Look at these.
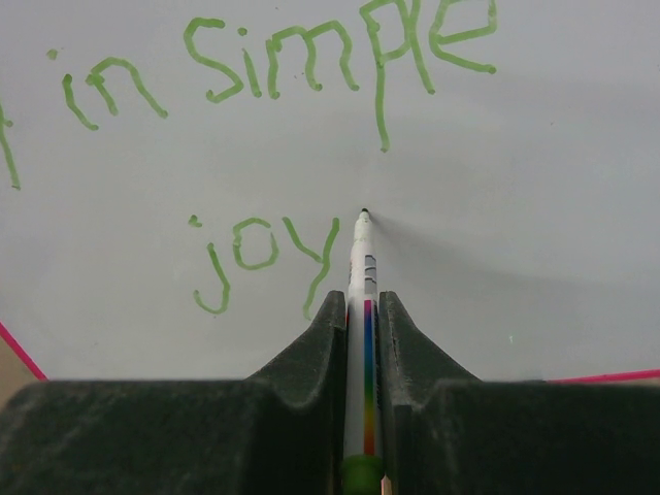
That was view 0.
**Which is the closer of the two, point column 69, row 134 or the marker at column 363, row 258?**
The marker at column 363, row 258 is closer to the camera.

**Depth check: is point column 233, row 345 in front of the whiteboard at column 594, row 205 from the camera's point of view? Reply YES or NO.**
NO

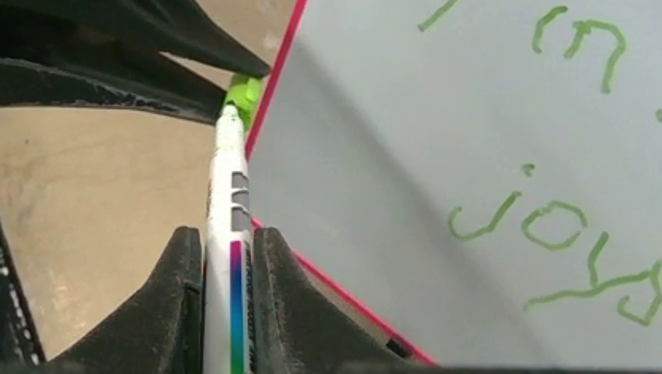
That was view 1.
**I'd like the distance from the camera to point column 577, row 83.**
The camera is 31.0 cm from point column 577, row 83.

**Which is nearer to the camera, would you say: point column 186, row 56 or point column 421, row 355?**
Point column 186, row 56 is closest.

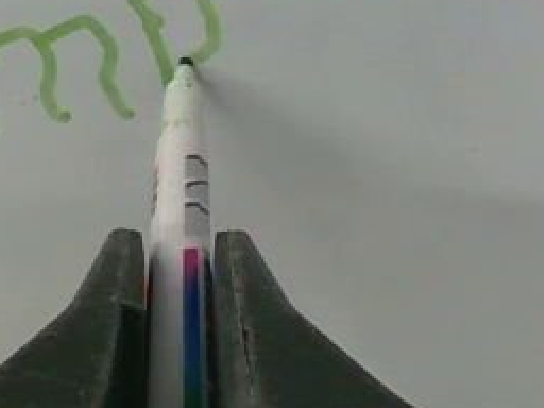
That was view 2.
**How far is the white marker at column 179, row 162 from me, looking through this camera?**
Roughly 16.7 cm from the viewpoint.

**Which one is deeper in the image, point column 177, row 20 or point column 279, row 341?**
Probably point column 177, row 20.

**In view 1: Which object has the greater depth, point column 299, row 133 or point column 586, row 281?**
Point column 299, row 133 is further.

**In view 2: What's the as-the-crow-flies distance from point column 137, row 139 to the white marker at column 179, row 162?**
Roughly 4.5 cm in a straight line.

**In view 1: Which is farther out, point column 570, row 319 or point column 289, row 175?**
Point column 289, row 175 is farther.

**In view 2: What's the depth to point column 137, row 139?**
Estimated at 20.9 cm.

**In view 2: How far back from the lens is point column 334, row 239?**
Roughly 22.5 cm.

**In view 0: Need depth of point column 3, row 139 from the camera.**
20.8 cm, roughly.

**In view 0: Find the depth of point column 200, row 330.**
I'd estimate 25.7 cm.

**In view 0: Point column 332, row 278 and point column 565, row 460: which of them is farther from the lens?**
The farther one is point column 332, row 278.

